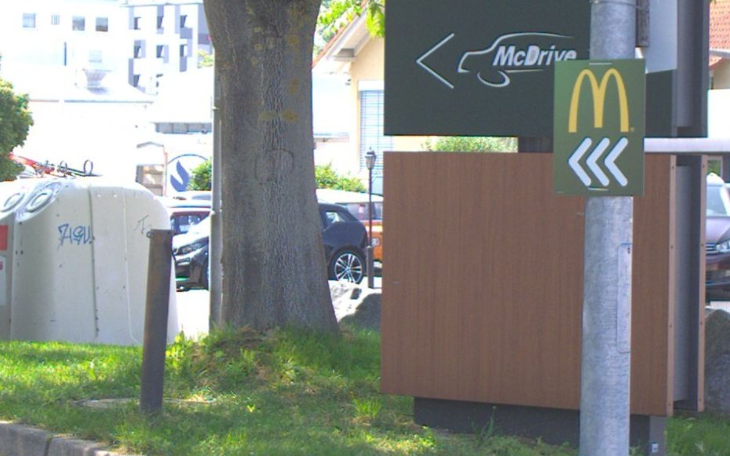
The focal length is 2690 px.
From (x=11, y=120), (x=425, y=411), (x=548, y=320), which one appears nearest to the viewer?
(x=548, y=320)

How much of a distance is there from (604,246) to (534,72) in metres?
0.81

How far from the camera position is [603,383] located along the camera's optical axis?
37.6ft

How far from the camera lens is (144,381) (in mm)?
13273

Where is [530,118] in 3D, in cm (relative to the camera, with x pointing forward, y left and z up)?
(1162, -71, 47)

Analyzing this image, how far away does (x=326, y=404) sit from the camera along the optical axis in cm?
1260

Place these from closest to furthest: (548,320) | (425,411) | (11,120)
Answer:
(548,320) → (425,411) → (11,120)

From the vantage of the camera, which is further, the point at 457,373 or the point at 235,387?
the point at 235,387

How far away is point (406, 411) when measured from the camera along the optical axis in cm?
1249

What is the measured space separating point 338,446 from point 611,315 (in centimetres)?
132

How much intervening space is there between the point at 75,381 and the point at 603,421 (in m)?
3.13

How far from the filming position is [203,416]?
11.8 m

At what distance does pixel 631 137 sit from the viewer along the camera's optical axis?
991cm

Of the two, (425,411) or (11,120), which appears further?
(11,120)

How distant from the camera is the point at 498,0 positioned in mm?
11717

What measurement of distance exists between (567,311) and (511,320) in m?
0.31

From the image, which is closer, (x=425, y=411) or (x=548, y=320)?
(x=548, y=320)

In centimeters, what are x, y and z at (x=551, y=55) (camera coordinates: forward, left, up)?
(1155, -79, 73)

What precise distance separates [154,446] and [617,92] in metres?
2.46

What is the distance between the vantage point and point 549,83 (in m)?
11.6

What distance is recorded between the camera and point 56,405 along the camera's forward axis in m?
12.4

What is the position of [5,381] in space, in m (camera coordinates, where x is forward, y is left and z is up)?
(13.55, 1.82, -0.77)

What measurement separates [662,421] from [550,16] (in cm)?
177
